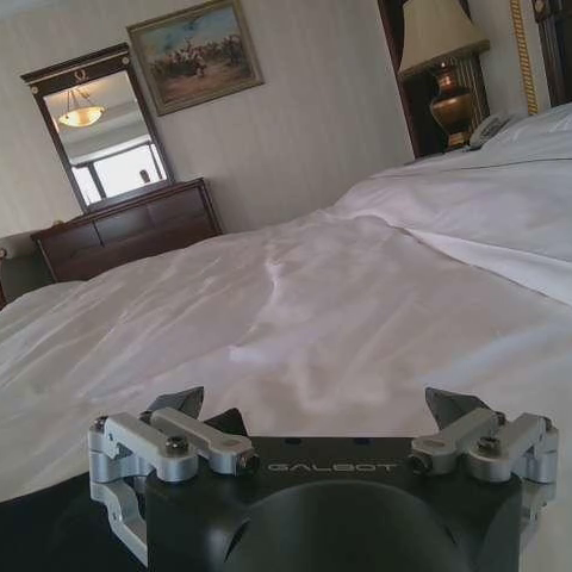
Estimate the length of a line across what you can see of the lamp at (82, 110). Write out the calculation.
Real size ≈ 22.9 cm
Opposite edges: (77, 127), (87, 95)
Size in the image = √((87 - 77)² + (127 - 95)²) = 34 px
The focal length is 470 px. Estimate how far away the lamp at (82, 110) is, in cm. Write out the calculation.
Depth = focal length · real size / size in the image = 470 · 22.9 / 34 = 316.6 cm
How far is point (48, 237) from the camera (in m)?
2.97
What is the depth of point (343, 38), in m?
3.33
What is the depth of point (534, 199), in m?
0.52
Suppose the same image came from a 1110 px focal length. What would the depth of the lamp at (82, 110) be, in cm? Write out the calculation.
Depth = focal length · real size / size in the image = 1110 · 22.9 / 34 = 747.6 cm
